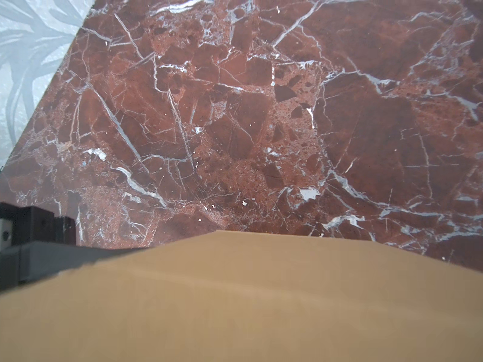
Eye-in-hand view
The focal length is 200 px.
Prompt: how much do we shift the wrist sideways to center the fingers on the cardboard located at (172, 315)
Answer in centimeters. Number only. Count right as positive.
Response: -1.2

